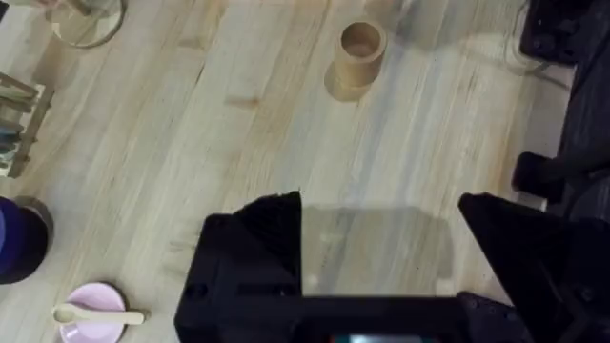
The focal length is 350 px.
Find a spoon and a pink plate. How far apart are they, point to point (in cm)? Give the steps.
Spoon: pixel (71, 313), depth: about 39.4 cm
Pink plate: pixel (93, 295), depth: about 40.4 cm
Difference across the image: about 2.6 cm
Depth difference = 40.4 - 39.4 = 1.0 cm
Distance = sqrt(difference across the image^2 + depth difference^2) = sqrt(2.6^2 + 1.0^2) = 2.8 cm
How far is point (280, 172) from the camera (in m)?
0.425
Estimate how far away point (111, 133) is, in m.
0.453
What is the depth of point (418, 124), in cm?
42.4
